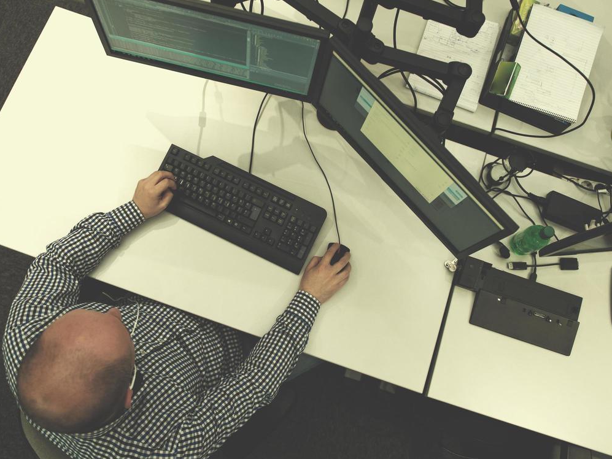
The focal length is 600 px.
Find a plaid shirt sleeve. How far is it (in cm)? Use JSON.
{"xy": [60, 278], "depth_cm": 140.2}
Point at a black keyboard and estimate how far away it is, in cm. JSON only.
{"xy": [243, 207], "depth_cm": 147.6}
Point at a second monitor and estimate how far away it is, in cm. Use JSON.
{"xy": [410, 158], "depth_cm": 125.0}
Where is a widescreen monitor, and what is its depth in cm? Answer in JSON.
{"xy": [205, 38], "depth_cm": 128.1}
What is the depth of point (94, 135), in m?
1.55
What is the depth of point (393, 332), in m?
1.46
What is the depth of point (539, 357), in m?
1.47
